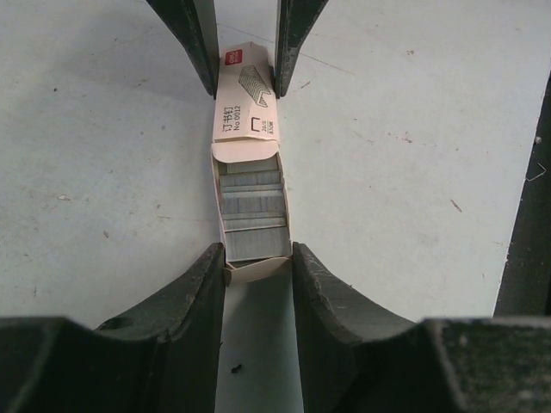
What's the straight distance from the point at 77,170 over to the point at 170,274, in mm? Somewhere around 71 millimetres.
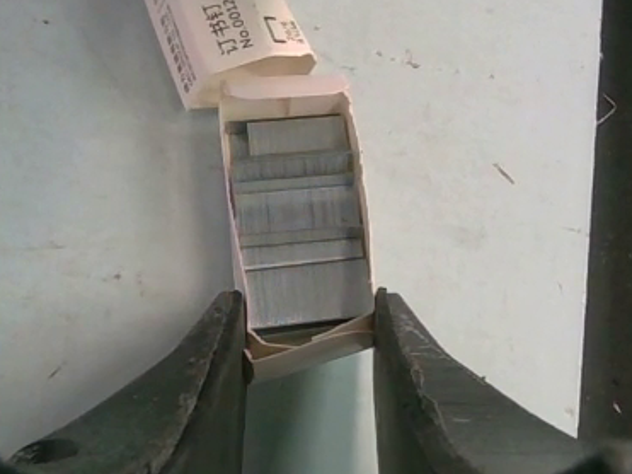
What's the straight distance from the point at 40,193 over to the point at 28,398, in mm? Somewhere around 44 millimetres.
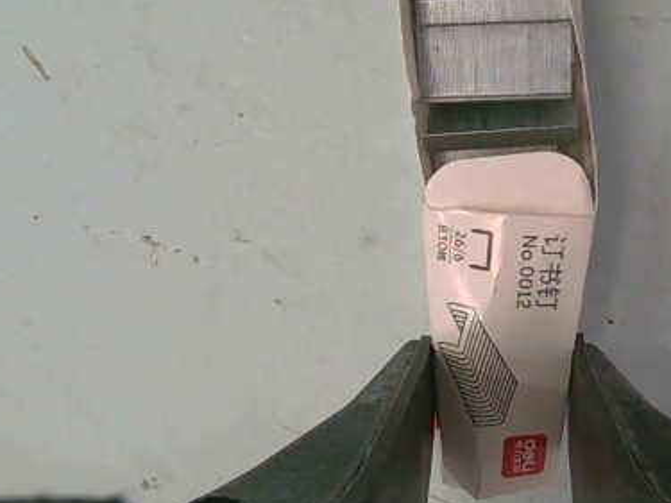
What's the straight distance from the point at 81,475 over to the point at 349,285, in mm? Somewhere around 81 millimetres.
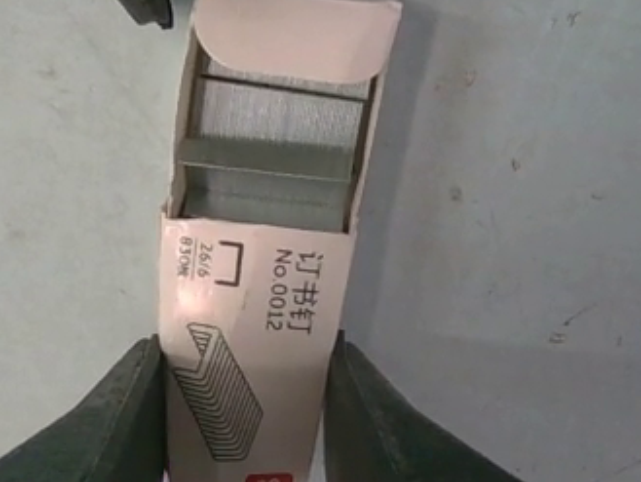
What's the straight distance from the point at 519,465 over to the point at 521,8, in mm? Somewhere around 85 millimetres.
